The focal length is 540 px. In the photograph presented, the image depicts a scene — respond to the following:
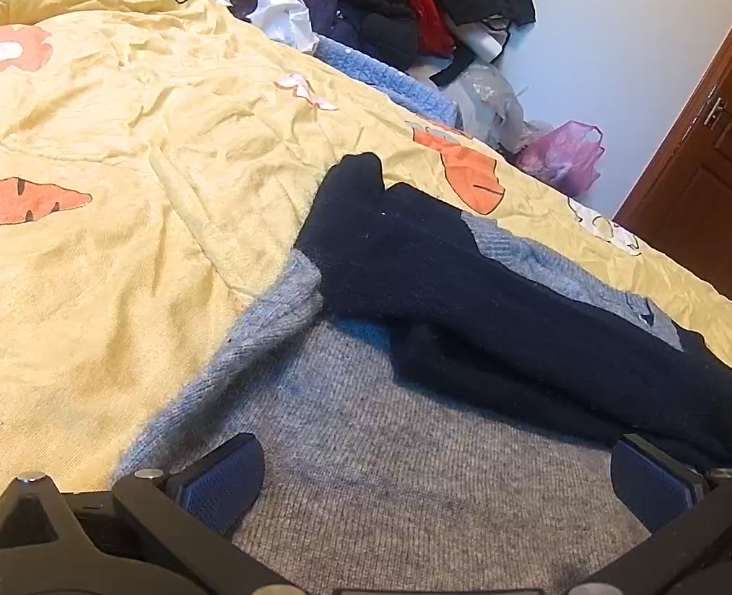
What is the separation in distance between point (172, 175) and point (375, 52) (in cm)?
131.7

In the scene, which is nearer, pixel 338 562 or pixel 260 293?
pixel 338 562

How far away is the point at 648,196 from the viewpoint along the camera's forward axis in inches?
80.00

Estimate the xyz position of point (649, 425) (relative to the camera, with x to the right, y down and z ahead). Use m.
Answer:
(0.134, 0.061, 0.227)

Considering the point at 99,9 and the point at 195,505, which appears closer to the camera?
the point at 195,505

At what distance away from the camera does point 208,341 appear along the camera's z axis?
0.593ft

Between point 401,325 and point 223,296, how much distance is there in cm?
7.0

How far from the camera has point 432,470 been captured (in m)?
0.17

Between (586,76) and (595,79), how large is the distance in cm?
3.9

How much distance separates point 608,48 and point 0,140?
2224mm

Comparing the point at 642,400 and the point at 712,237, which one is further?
the point at 712,237

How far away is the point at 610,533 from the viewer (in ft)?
0.55

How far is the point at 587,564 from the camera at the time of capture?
0.15 m

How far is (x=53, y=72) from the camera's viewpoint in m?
0.29

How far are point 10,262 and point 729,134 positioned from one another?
2.44m

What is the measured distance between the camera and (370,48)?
4.589 ft

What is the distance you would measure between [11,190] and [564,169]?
1.91 metres

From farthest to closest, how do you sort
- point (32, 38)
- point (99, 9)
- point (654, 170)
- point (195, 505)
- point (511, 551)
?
point (654, 170), point (99, 9), point (32, 38), point (511, 551), point (195, 505)

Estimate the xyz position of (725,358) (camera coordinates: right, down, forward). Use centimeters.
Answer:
(31.7, 5.4, 40.1)

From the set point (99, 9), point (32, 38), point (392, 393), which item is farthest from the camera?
point (99, 9)

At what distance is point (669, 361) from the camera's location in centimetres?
25.5

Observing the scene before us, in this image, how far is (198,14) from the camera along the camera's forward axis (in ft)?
1.65

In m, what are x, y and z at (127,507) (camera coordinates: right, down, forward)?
(-0.042, 0.035, 0.082)
